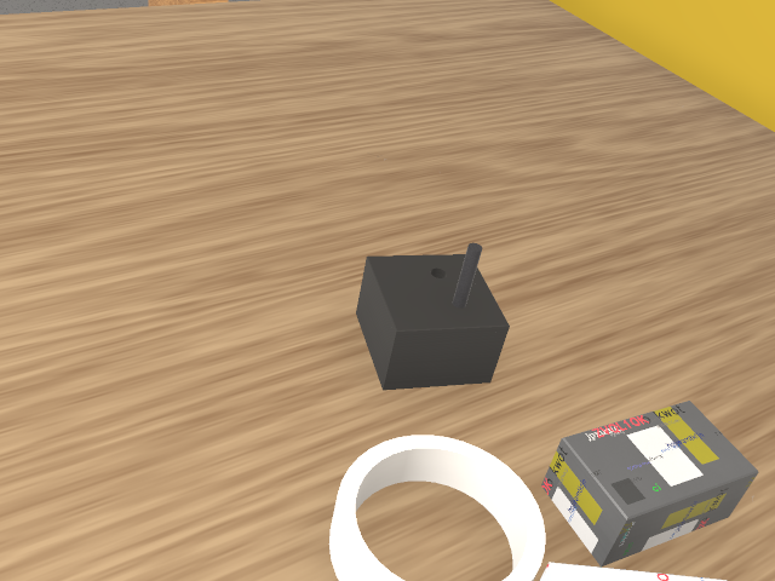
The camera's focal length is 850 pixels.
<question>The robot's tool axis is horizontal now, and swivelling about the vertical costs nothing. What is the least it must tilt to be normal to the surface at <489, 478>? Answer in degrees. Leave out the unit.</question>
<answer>1</answer>
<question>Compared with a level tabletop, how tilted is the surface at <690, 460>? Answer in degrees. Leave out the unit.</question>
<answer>0</answer>
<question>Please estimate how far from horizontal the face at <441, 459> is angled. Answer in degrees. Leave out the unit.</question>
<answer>90</answer>
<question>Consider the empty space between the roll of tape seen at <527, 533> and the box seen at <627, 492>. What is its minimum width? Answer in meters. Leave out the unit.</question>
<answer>0.024</answer>
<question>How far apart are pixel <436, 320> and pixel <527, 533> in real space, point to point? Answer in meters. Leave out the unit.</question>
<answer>0.122</answer>
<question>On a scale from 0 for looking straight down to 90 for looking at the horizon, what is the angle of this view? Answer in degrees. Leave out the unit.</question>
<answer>53</answer>
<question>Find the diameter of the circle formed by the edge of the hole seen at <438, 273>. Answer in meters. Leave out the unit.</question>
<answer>0.009</answer>
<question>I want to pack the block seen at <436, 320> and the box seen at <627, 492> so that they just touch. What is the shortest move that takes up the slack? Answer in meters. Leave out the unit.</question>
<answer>0.072</answer>
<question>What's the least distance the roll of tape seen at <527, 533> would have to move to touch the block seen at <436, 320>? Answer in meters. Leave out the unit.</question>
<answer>0.053</answer>
